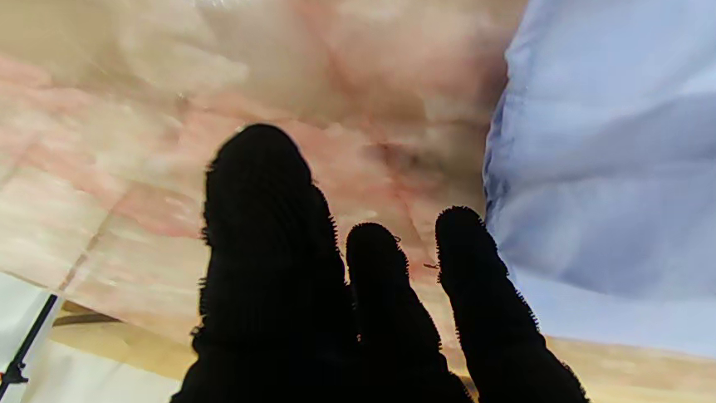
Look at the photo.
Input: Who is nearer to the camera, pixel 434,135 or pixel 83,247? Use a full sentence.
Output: The nearer to the camera, of pixel 434,135 and pixel 83,247, is pixel 434,135.
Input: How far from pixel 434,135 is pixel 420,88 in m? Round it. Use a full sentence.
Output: The 3D distance between pixel 420,88 and pixel 434,135 comes to 0.02 m.
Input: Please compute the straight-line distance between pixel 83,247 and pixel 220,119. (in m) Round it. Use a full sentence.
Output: The vector from pixel 83,247 to pixel 220,119 has a length of 0.20 m.
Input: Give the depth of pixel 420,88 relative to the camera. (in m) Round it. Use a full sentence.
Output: Looking through the camera, pixel 420,88 is about 0.13 m away.
